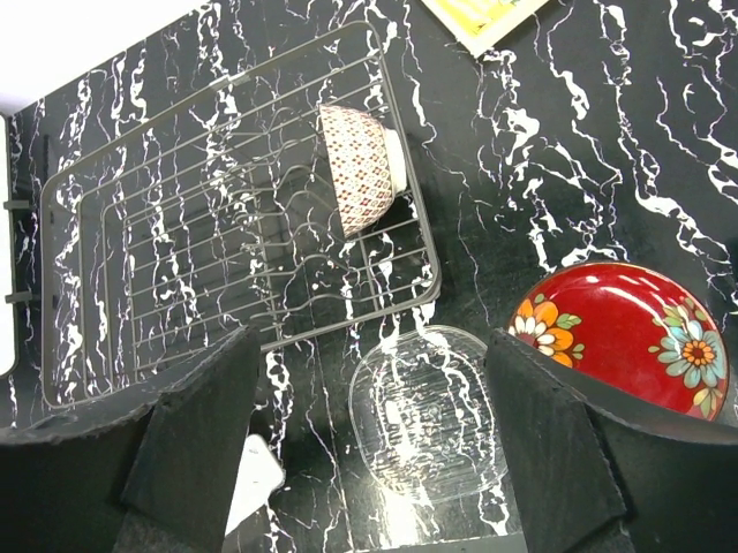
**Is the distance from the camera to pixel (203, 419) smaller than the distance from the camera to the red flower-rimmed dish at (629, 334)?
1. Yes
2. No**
1.

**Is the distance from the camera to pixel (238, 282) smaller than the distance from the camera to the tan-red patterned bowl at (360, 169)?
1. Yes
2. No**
2.

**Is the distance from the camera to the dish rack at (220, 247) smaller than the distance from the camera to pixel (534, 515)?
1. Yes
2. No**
2.

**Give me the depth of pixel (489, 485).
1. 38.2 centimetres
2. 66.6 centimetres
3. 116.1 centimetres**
1.

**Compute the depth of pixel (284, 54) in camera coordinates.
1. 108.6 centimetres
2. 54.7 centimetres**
2.

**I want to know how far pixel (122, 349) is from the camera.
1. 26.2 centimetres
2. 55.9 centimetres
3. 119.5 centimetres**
2.

